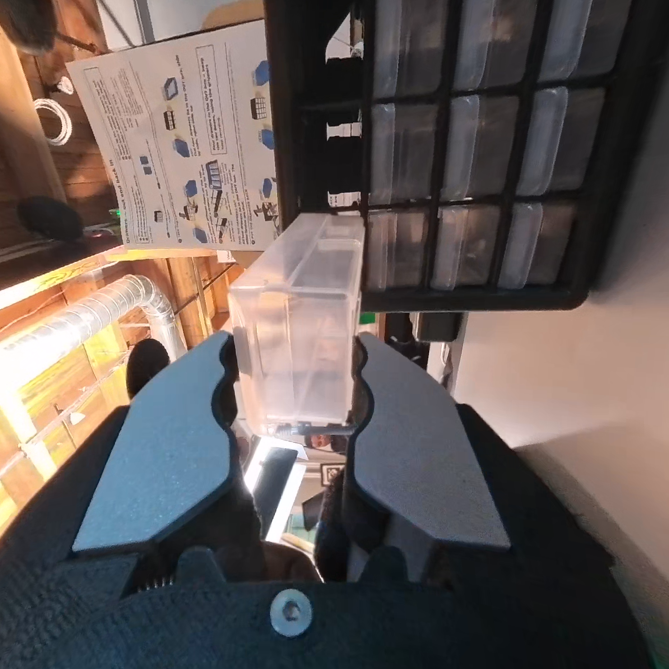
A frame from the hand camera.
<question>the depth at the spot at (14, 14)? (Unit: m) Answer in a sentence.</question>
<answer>The spot at (14, 14) lies at roughly 0.217 m from the camera.</answer>
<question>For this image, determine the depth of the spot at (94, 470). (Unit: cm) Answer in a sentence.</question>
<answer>The z-distance from the camera to the spot at (94, 470) is 6.7 cm.</answer>
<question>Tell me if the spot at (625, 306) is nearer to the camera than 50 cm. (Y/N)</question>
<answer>Y.</answer>
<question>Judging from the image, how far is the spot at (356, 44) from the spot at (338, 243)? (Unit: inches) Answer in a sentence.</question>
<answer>Measured point to point, the spot at (356, 44) and the spot at (338, 243) are 15.1 in apart.</answer>
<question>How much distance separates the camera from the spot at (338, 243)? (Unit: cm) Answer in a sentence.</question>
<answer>Seen from the camera, the spot at (338, 243) lies at a depth of 18.1 cm.</answer>
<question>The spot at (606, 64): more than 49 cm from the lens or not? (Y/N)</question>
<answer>N.</answer>
